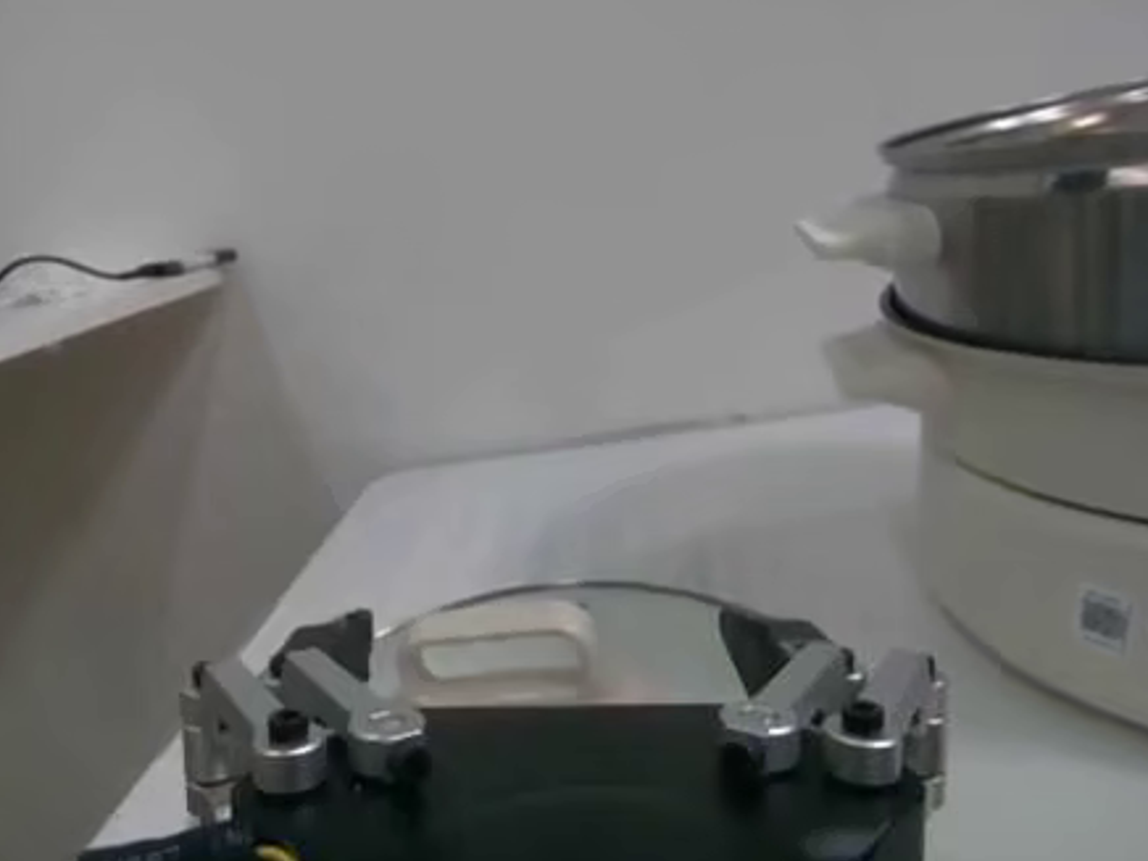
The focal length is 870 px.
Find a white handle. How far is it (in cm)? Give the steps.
Pixel: (883, 230)
Edge pixels: (796, 231), (938, 231)
Span in the image = 938 - 796 = 142 px
Real span ≈ 5.7 cm
Depth = focal length · real span / span in the image = 870 · 5.7 / 142 = 34.9 cm
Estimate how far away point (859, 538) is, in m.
0.498
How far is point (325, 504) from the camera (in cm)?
80.8
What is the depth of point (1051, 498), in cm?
31.5
